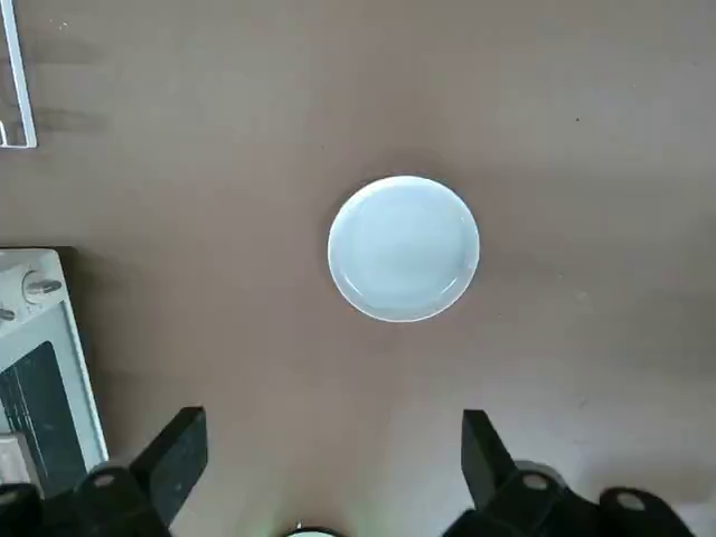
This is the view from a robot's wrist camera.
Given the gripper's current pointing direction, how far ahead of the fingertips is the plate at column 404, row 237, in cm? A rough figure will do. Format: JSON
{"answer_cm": 40}

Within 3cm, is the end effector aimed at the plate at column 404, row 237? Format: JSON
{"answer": false}

